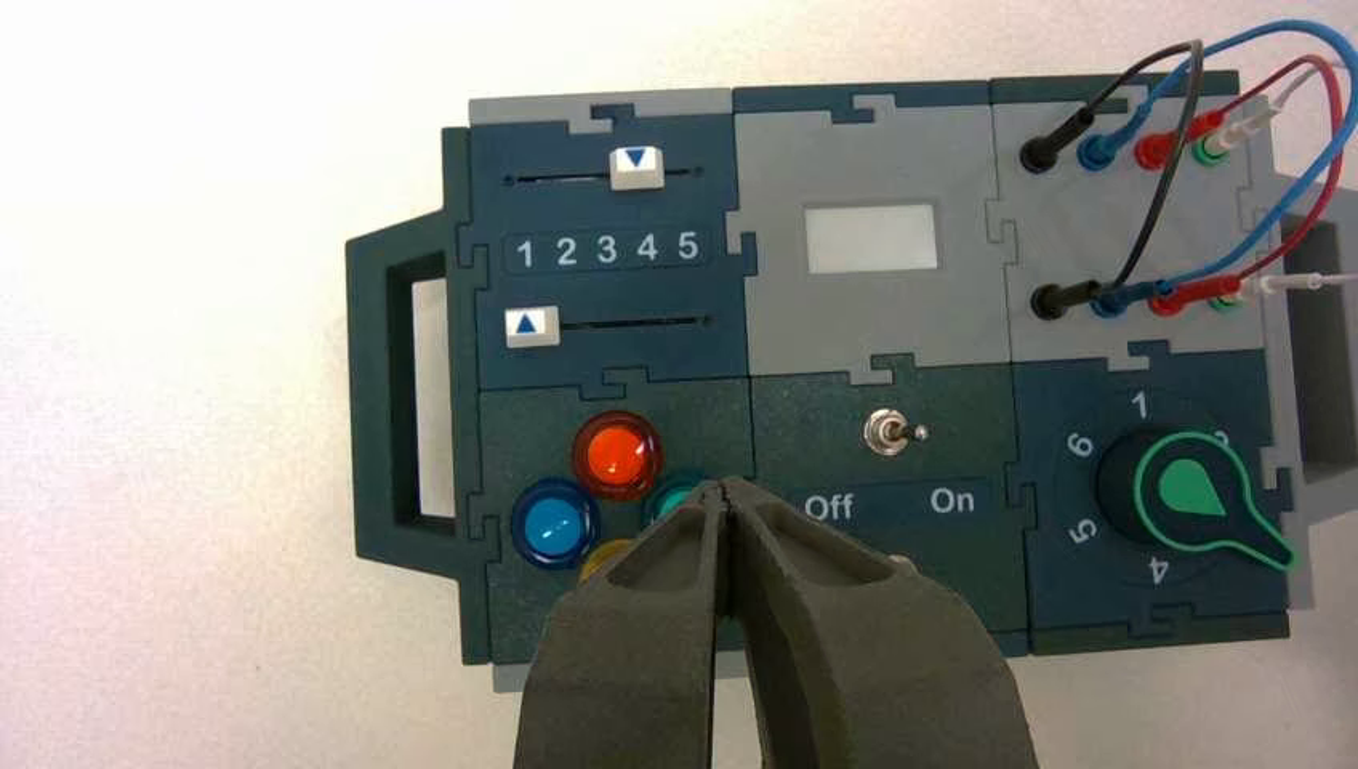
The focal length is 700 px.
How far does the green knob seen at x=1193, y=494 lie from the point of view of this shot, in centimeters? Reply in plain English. Around 23.7 cm.
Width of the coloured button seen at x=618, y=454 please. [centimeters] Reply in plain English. Probably around 3.2 cm.
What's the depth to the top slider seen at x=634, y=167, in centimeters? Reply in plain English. Maybe 24.6 cm.
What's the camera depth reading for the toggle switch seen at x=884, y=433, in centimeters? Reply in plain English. Looks like 25.6 cm.
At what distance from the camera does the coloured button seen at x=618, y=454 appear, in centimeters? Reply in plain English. Somewhere near 24.4 cm.
